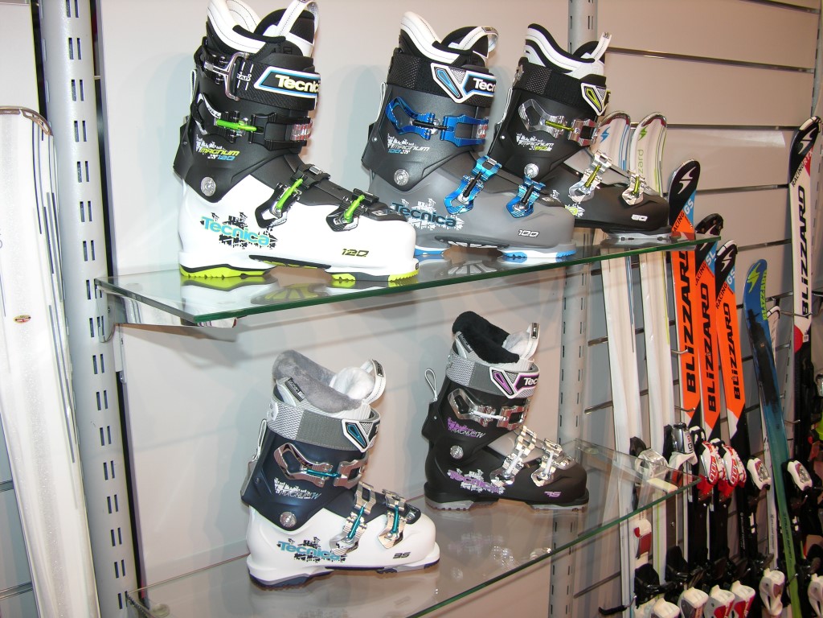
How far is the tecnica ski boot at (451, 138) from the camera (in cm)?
119.9
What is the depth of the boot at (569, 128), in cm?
135.8
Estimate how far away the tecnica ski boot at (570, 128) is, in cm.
135.8
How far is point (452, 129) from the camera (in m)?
1.139
